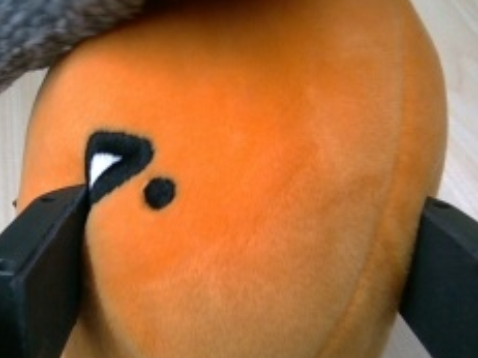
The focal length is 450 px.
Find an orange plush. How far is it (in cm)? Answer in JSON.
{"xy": [243, 116], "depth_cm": 7.5}
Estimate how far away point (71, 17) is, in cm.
9.4
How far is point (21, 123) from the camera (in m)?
0.226
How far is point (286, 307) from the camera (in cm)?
6.9
